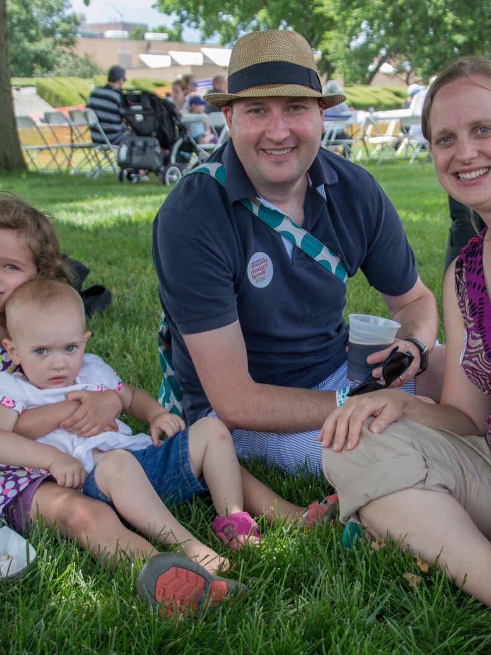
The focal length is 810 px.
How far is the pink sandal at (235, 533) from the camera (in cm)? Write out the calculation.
Endpoints: (211, 528), (259, 528)
Physical span ~ 13.8 cm
Span in pixels = 259 - 211 = 48 px
Depth = focal length * physical span / span in pixels = 810 * 13.8 / 48 = 232.9 cm
